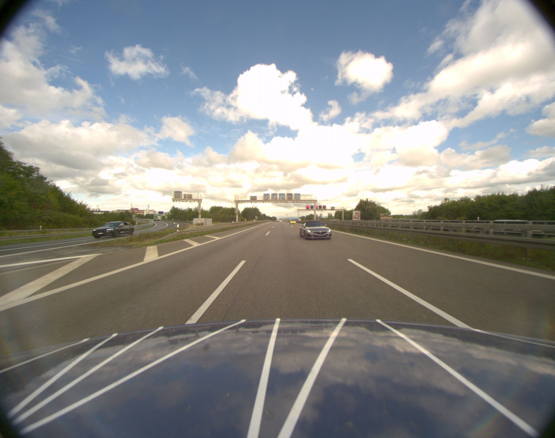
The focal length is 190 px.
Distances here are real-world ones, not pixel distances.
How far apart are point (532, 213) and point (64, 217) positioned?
107097 millimetres

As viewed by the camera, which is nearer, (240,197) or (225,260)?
(225,260)

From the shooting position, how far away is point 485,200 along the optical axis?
53.2 m

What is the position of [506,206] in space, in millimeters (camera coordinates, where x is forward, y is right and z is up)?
(45311, 52871, 3463)

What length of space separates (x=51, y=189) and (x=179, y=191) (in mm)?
49594

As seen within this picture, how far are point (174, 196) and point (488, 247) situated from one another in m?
47.1

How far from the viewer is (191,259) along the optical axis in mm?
8585

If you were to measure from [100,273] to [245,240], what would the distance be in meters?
9.35

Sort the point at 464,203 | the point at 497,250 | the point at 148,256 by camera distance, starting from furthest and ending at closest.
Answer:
the point at 464,203, the point at 148,256, the point at 497,250

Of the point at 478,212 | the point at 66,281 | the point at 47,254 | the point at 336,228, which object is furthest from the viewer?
the point at 478,212

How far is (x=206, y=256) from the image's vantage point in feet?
29.8

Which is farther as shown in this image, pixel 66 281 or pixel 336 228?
pixel 336 228

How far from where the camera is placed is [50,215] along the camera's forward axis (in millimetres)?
44102

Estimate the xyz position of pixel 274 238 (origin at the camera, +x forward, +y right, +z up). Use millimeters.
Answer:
(16778, -363, -1457)

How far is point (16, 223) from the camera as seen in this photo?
120 feet

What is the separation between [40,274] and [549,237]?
12.8 meters

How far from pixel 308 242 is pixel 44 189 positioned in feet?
252

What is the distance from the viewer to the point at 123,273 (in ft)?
21.5

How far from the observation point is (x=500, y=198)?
1935 inches

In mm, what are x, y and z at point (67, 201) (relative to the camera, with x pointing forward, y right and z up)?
(58367, -63295, 5876)

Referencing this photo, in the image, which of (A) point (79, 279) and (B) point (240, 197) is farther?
(B) point (240, 197)

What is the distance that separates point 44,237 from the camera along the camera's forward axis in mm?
22672

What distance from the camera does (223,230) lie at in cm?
2864
